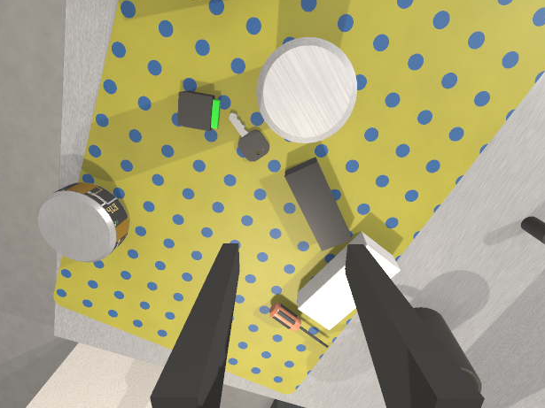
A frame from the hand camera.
I'm trying to figure out if the screwdriver at 289,319 or the key at 250,141 is closer to the camera. Which?
=> The key.
Which one's nearer, the cap at 540,230 or the can at 307,89?
=> The can.
Depth estimate for the block at 317,204, please. I need it in inches.
=> 11.9 in.
Compute the depth of the point at 506,338 in camera coordinates. I need it in inches.
=> 14.9 in.
Is it the case that the point at 508,136 lies farther from the camera than the point at 138,258?
=> Nope.
Does the point at 44,235 lie farther from the camera than the point at 324,111?
=> Yep.
Need to know the nearer one: the point at 50,406 or the plug at 198,111.
=> The plug at 198,111.
